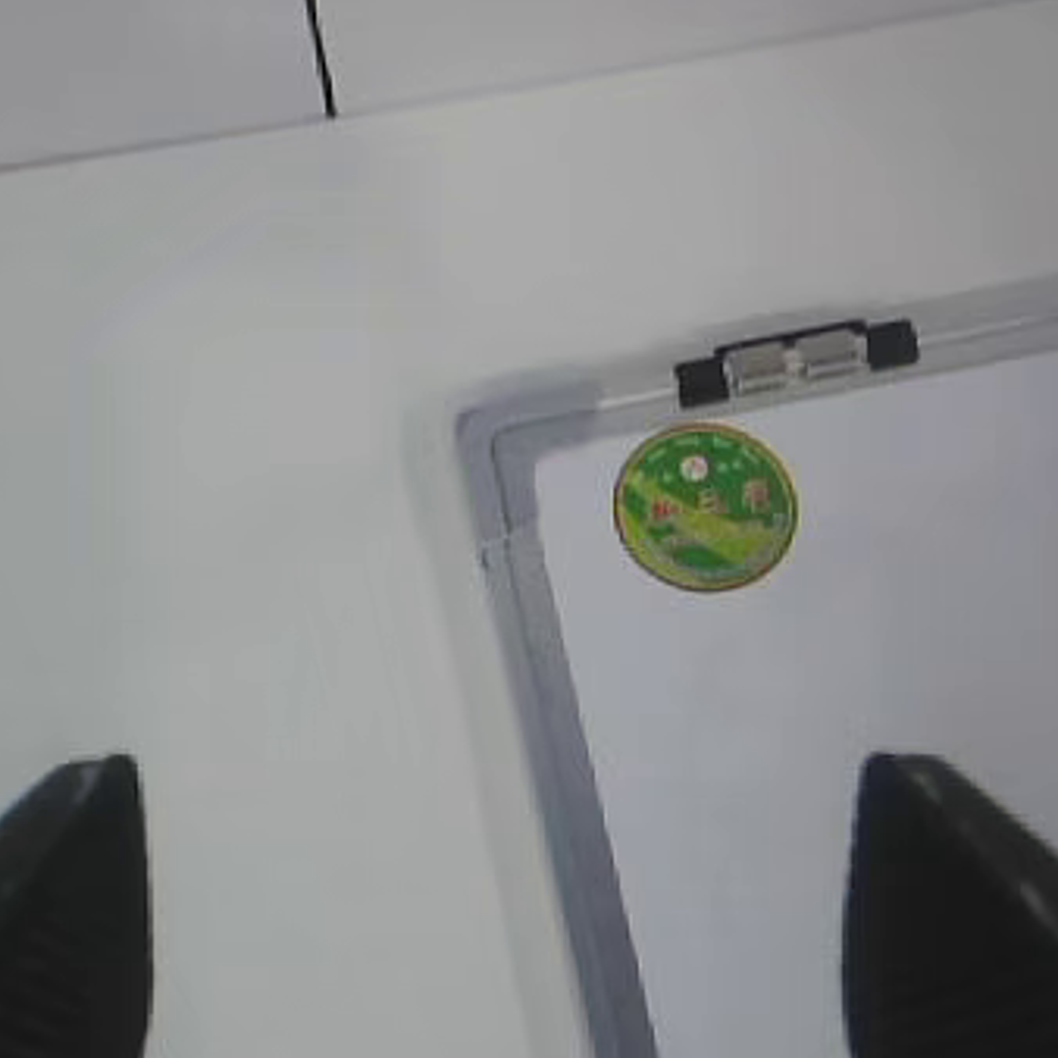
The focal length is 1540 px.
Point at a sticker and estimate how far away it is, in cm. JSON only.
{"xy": [705, 502], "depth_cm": 45.4}
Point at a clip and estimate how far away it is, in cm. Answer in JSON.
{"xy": [799, 358], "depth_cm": 46.8}
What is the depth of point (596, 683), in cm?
43.4
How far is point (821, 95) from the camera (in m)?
0.518
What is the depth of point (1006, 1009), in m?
0.089
